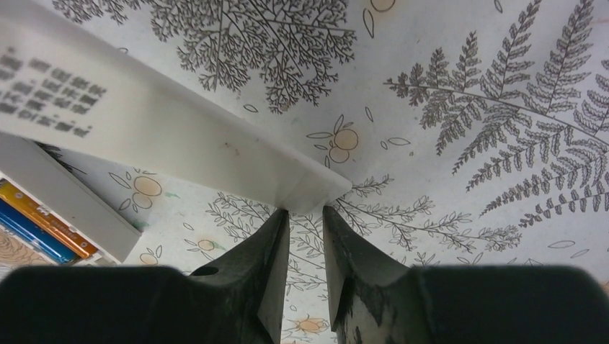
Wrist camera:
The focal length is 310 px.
Which is closer to where the photo was taken from, pixel [135, 120] or pixel [482, 135]? -> pixel [135, 120]
Can you measure pixel [482, 135] to pixel [234, 43]? -> Straight line: 4.1in.
Tell me the distance between the camera and pixel [113, 254]. -> 5.6in from the camera.
farther from camera: pixel [366, 234] or pixel [234, 43]? -> The farther one is pixel [366, 234].
